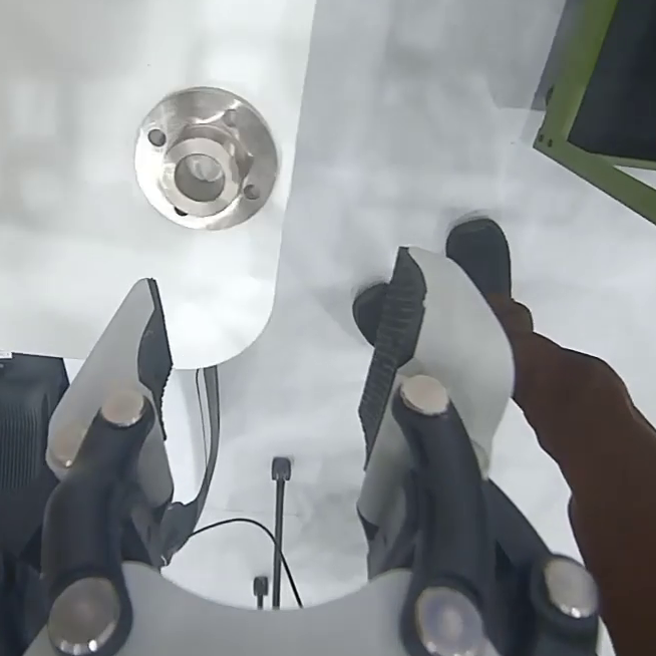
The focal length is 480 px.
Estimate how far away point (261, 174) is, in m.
0.193
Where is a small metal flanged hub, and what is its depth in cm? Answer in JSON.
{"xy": [204, 148], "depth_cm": 17.2}
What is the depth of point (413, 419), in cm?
7.6
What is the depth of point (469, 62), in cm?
73.9
